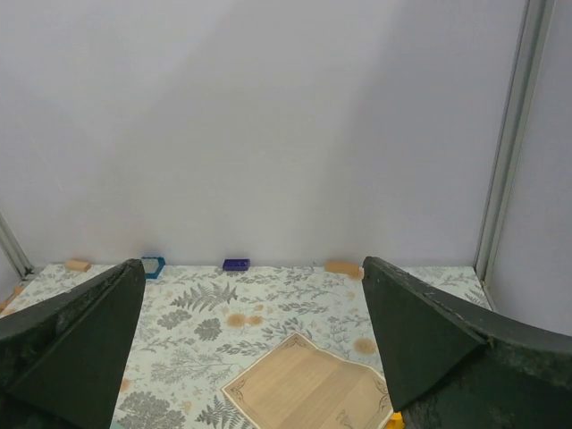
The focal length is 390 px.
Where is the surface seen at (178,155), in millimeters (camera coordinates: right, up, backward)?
(-235, 126, -822)

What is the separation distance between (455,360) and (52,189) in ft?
3.373

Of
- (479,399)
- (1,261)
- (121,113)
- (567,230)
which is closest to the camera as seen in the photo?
(479,399)

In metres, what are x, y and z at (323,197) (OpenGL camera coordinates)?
(0.079, 0.037, -0.842)

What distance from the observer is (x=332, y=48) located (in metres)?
0.681

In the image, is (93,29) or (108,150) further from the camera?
(108,150)

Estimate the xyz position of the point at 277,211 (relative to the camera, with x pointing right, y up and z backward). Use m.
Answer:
(-0.022, 0.007, -0.874)

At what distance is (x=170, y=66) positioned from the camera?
72.1 cm

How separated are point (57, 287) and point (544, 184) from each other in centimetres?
107.3

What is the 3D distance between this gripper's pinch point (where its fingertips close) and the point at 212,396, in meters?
0.598

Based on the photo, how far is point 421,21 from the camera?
64.8 centimetres

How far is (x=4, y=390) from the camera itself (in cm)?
6.4

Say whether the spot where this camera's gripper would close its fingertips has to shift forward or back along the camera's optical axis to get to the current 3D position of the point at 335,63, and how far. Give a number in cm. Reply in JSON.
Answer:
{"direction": "forward", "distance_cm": 54.5}

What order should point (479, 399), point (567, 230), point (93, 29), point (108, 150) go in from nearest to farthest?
point (479, 399) → point (567, 230) → point (93, 29) → point (108, 150)

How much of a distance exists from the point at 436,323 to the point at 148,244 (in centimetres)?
95.9

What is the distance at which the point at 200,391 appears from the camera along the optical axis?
66.6 centimetres

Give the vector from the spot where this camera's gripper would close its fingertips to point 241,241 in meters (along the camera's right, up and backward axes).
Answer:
(-0.096, -0.046, -0.783)

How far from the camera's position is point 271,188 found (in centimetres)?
84.3

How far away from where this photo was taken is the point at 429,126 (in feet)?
2.427

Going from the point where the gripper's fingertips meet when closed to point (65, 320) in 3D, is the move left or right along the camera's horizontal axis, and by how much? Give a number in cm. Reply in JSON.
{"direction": "left", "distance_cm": 3.8}

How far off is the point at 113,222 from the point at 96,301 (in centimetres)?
92.4

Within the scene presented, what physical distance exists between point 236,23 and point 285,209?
0.388 m

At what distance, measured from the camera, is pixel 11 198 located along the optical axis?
3.067ft

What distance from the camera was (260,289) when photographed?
0.883 metres

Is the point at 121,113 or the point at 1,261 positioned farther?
the point at 1,261

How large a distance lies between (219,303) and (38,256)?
58.8cm

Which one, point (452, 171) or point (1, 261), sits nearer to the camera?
point (452, 171)
